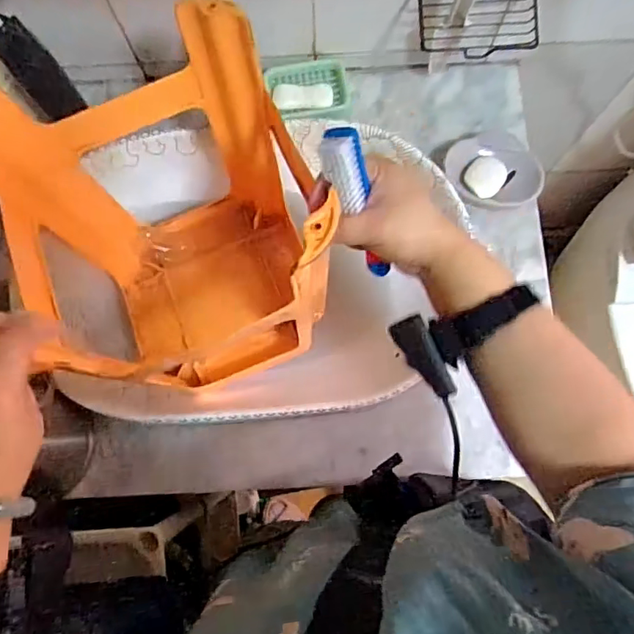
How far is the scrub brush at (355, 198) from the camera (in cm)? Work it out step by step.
Edges: (339, 126), (374, 276)
Actual span across the view ≈ 12.7 cm
Span in the image = √((374 - 339)² + (276 - 126)²) = 154 px
Focal length ≈ 530 px
Distance from the camera = focal length × actual span / span in the image = 530 × 12.7 / 154 = 43.7 cm
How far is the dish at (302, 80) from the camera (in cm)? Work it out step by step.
Edges: (267, 90), (348, 90)
Actual span across the view ≈ 11.5 cm
Span in the image = 348 - 267 = 81 px
Distance from the camera = focal length × actual span / span in the image = 530 × 11.5 / 81 = 75.2 cm
